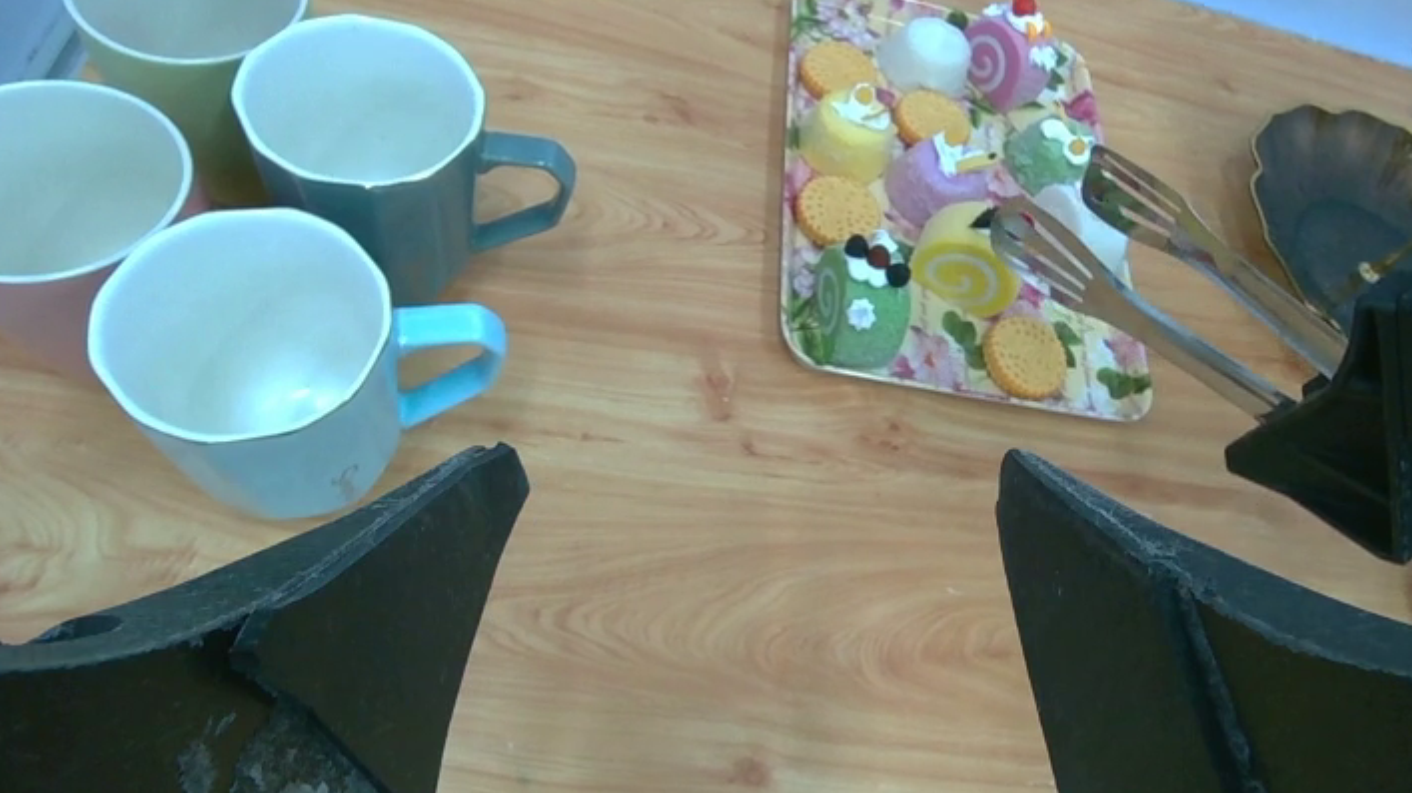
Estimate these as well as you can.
the floral tray @ (849,12) distance from lens	0.57 meters
the white cake @ (925,48) real width	0.06 meters
the white cake @ (925,48) distance from lens	0.53 meters
the floral tray @ (849,12) / the white cake @ (925,48) distance	0.07 meters
